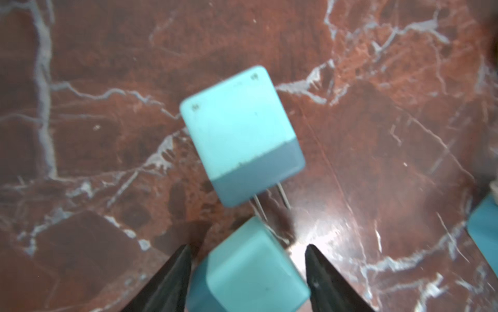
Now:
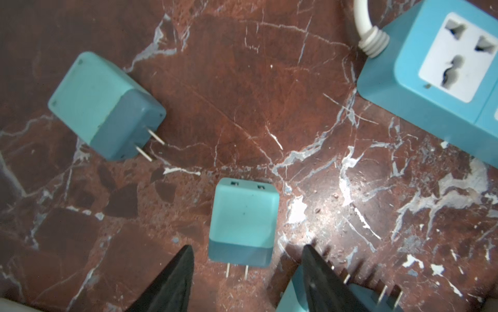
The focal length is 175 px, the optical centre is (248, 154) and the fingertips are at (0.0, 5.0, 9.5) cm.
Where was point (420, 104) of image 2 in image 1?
out of view
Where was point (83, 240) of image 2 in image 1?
[105, 267]
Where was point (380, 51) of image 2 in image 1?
out of view
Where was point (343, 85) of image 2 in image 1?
[456, 213]
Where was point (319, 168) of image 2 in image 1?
[405, 285]
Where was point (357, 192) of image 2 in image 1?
out of view
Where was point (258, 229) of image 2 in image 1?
out of view
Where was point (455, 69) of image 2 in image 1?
out of view
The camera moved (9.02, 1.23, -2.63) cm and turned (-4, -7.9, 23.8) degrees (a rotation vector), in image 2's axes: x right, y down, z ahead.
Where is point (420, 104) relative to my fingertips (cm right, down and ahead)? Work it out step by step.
Match in image 1: out of view, so can't triangulate
Depth ≈ 10.2 cm
Right of the camera ≈ 10.1 cm
Down from the camera ≈ -2.7 cm
From the fingertips = (right, down, depth) − fingertips = (10.1, -2.7, 10.2) − (0.0, 5.0, 9.5) = (10.1, -7.7, 0.7) cm
Is that point where the fingertips would close? no
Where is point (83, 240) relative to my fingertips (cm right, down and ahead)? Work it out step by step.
Match in image 1: (105, 267)
Lens distortion: small
Without the rotation = (105, 267) rotated by (4, 7.9, -23.8) degrees = (193, 280)
Parallax in x = 193 − 83 = 110 px
Pixels from centre = 193 − 248 = -55 px
Depth = (focal length × move right − pixels from centre × move ahead) ÷ parallax = (175 × 9.02 − (-55) × (-2.63)) ÷ 110 = (1578.5 − 144.65) ÷ 110 = 1433.85 ÷ 110 = 13.0 cm
Right of the camera ≈ -12.3 cm
Down from the camera ≈ 6.0 cm
From the fingertips = (right, down, depth) − fingertips = (-12.3, 6.0, 13.0) − (0.0, 5.0, 9.5) = (-12.3, 1.0, 3.5) cm
Is that point where the fingertips would close? no
